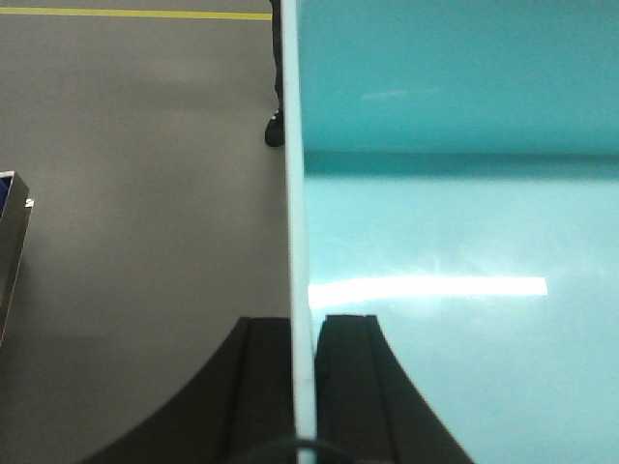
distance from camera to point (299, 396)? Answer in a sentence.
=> Seen from the camera, point (299, 396) lies at a depth of 8.4 cm.
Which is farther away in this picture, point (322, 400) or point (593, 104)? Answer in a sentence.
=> Seen from the camera, of point (322, 400) and point (593, 104) the further one is point (593, 104).
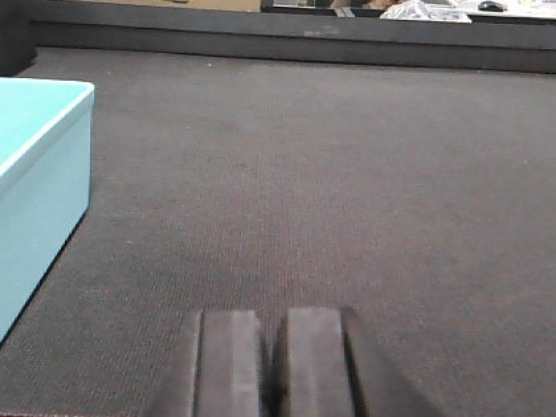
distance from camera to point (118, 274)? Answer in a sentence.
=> Seen from the camera, point (118, 274) lies at a depth of 44.9 cm.
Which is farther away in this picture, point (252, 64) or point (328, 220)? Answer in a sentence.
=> Seen from the camera, of point (252, 64) and point (328, 220) the further one is point (252, 64).
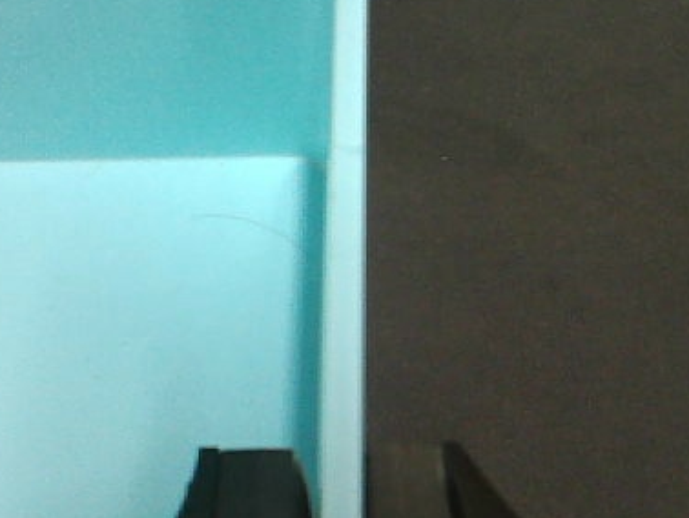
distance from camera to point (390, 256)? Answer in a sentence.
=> Seen from the camera, point (390, 256) lies at a depth of 59.1 cm.
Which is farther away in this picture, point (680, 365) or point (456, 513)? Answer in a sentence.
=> Seen from the camera, of point (680, 365) and point (456, 513) the further one is point (680, 365).
